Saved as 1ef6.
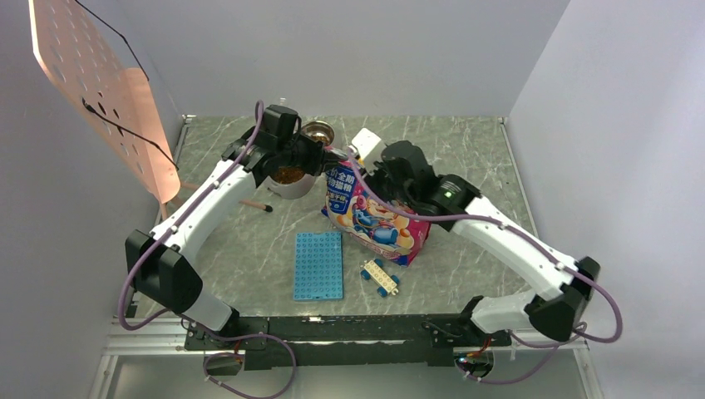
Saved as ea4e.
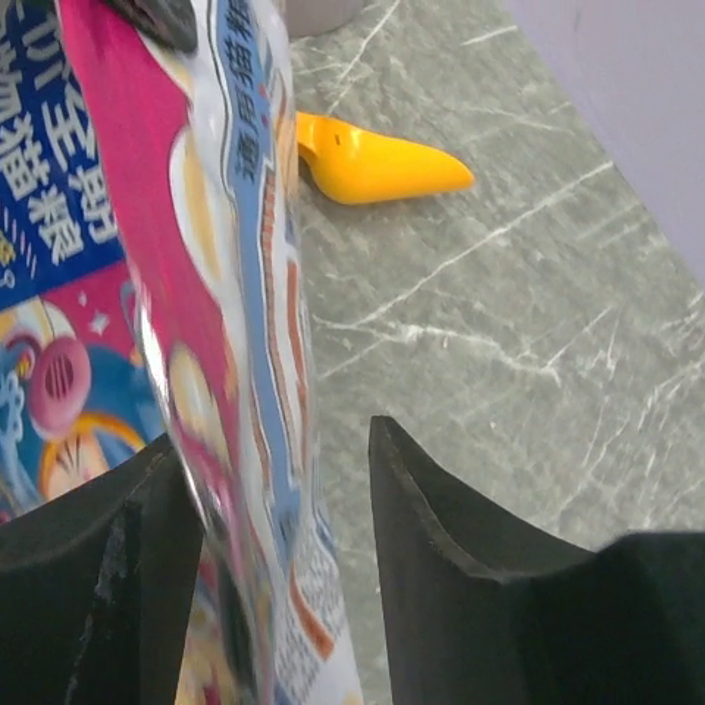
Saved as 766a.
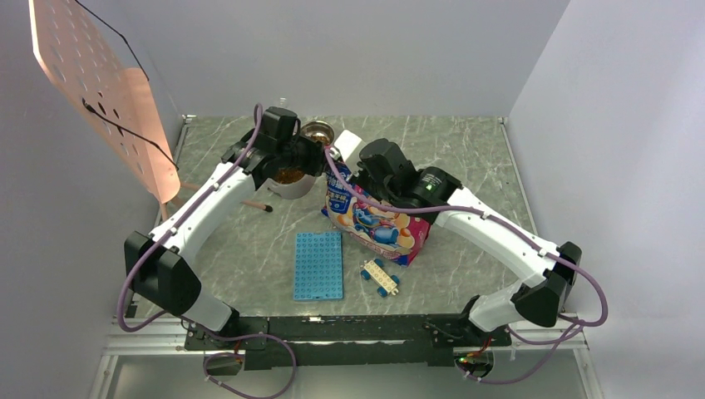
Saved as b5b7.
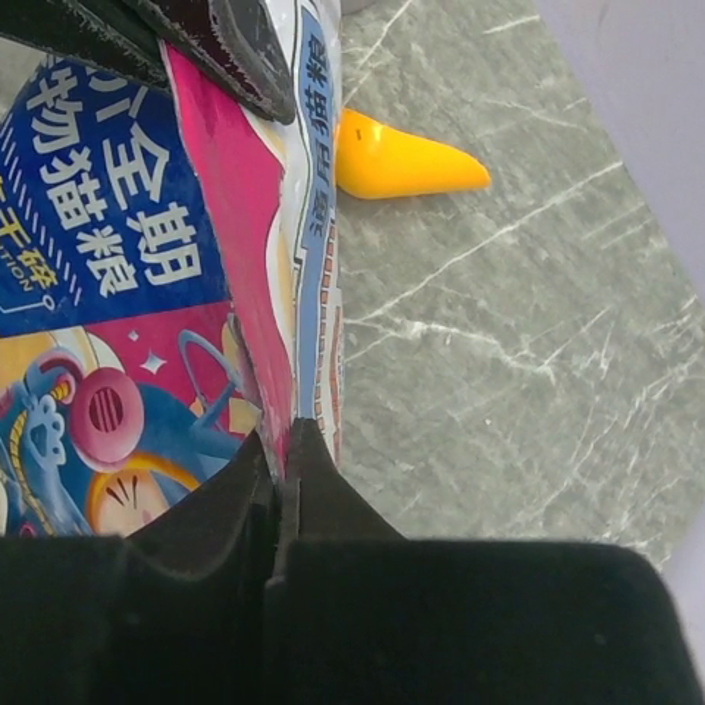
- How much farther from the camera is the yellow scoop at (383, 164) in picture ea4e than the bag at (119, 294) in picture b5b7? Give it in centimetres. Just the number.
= 23.4
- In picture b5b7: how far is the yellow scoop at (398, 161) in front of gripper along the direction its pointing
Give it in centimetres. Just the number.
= 27.4
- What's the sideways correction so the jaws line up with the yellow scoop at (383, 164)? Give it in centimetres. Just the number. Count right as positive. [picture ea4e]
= 5.1
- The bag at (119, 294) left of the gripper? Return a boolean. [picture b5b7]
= True
